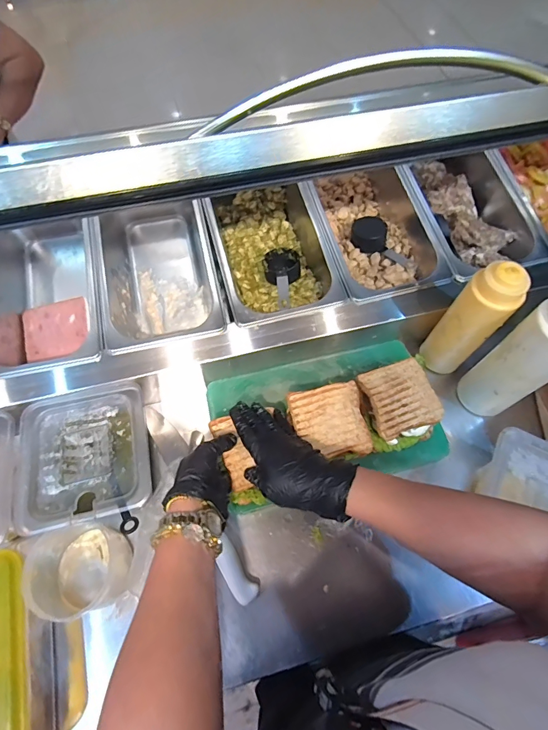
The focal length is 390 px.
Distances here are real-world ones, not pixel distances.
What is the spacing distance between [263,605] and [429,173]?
2.563 ft

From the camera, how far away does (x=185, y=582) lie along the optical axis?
0.339 m

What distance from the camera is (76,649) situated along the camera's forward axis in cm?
51.5

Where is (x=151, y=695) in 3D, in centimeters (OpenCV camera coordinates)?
(-8.4, 22.6, 26.8)

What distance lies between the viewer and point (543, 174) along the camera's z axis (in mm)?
736

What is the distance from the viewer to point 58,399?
1.777 feet

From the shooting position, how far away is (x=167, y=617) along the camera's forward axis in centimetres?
31.0

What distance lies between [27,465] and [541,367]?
65.8 cm

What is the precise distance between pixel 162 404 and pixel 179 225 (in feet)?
1.128

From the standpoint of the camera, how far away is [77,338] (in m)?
0.635

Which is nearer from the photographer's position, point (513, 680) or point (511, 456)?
point (513, 680)

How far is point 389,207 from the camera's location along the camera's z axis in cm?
72.5

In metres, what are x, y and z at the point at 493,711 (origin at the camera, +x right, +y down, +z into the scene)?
(0.112, 0.177, 0.199)

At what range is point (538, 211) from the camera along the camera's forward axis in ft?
2.355

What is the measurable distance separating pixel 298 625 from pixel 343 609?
6.4cm

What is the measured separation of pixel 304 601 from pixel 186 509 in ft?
0.788

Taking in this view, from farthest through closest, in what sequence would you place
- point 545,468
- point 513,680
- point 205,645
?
point 545,468 > point 205,645 > point 513,680

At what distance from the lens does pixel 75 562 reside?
53.0 centimetres

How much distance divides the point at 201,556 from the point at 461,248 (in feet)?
2.142

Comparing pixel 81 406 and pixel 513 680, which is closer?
pixel 513 680

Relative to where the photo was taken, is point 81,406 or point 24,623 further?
point 81,406

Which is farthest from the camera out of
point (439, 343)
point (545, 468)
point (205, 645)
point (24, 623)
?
point (439, 343)

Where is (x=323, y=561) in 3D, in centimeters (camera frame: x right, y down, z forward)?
(6.8, 27.0, 53.7)
